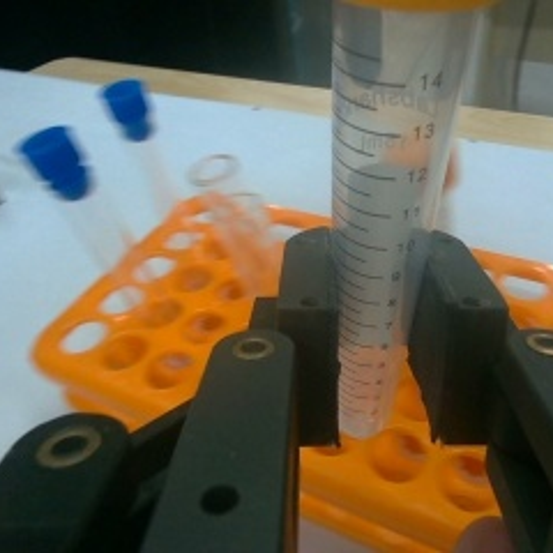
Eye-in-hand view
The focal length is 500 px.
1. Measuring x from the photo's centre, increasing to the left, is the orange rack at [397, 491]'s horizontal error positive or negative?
negative
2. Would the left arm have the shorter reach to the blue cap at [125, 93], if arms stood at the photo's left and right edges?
yes
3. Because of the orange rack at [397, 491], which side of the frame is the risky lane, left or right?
right
